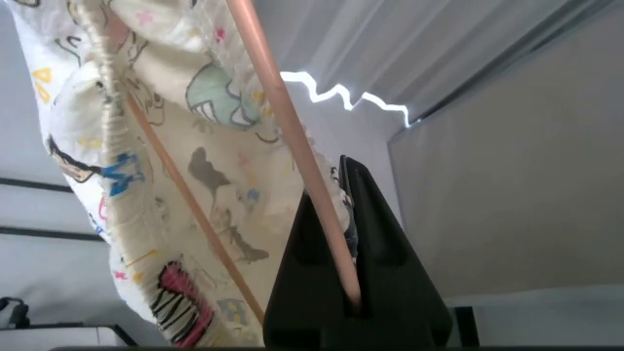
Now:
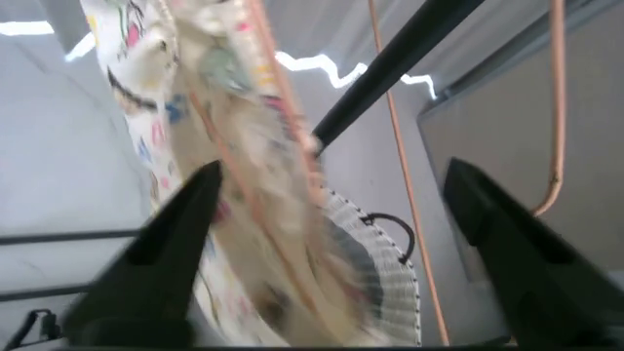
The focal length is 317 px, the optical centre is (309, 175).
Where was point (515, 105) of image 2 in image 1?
[471, 131]
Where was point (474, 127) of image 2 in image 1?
[436, 150]
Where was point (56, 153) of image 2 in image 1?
[40, 112]
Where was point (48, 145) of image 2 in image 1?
[35, 104]
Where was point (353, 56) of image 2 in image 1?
[332, 75]
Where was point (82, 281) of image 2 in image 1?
[34, 226]
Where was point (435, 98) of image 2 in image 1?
[408, 127]
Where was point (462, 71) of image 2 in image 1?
[433, 103]
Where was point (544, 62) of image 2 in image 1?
[496, 94]
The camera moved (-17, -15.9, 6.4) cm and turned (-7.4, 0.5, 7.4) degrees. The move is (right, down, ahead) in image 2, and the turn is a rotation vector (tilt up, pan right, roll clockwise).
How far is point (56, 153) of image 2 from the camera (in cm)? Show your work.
In image 1: (40, 112)
Lens distortion: small
Without the rotation = (40, 112) rotated by (7.4, -0.5, -7.4) degrees = (19, 105)
Shift in y = 105 - 153 = -48 px
Pixels from centre = 105 - 175 = -70 px
Depth = (focal length * move down - pixels from centre * move ahead) / shift = (317 * (-15.9) - (-70) * 6.4) / (-48) = (-5040.3 - (-448)) / (-48) = -4592.3 / (-48) = 95.7 cm
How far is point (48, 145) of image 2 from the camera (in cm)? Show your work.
In image 1: (35, 104)
Lens distortion: small
Without the rotation = (35, 104) rotated by (7.4, -0.5, -7.4) degrees = (12, 97)
Shift in y = 97 - 145 = -48 px
Pixels from centre = 97 - 175 = -78 px
Depth = (focal length * move down - pixels from centre * move ahead) / shift = (317 * (-15.9) - (-78) * 6.4) / (-48) = (-5040.3 - (-499.2)) / (-48) = -4541.1 / (-48) = 94.6 cm
